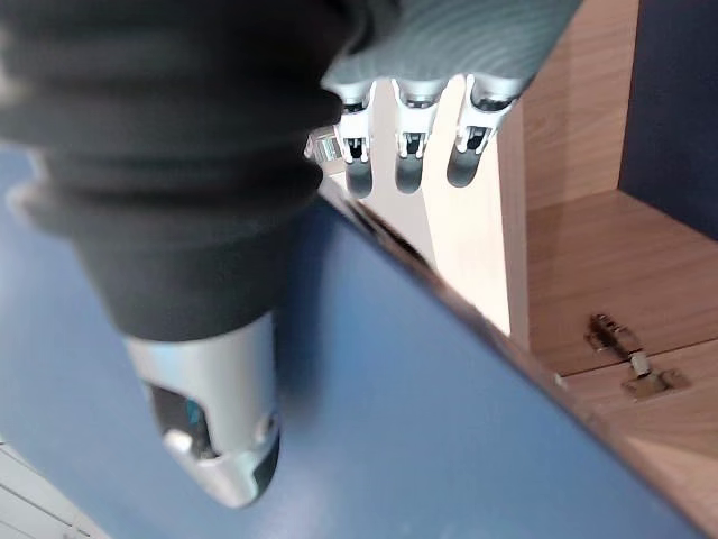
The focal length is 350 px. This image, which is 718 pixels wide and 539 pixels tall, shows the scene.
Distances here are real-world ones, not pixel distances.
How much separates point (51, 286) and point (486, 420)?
0.123 meters

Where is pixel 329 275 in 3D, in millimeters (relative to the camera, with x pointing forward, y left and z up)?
(78, 3, 2)

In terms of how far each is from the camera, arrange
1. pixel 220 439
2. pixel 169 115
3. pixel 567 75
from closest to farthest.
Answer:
pixel 169 115, pixel 220 439, pixel 567 75

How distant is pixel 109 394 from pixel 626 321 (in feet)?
1.428

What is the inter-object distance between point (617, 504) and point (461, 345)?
0.056 m

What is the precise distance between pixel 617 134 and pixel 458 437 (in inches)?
25.13

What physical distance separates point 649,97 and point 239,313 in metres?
0.646

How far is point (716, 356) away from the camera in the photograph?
0.297 m

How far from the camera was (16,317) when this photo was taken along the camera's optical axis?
0.112m

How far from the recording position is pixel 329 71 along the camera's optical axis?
6.1cm

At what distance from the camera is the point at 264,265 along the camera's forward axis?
0.062 metres

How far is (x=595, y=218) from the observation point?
0.522 meters

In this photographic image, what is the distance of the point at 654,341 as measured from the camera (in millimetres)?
328

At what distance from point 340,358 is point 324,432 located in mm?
26

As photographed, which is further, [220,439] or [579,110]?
[579,110]

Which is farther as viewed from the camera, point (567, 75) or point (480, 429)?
point (567, 75)

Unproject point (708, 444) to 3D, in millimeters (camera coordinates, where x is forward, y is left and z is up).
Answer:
(253, -267, -115)

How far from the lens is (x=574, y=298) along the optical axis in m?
0.406

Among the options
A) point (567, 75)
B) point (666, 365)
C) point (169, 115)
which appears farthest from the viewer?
point (567, 75)

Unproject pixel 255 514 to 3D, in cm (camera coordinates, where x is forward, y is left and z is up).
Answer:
(12.1, 2.9, -7.7)

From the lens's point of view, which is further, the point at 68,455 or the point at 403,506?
the point at 68,455

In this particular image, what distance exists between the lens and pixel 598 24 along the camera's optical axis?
0.463 m

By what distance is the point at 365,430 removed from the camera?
9.5 centimetres
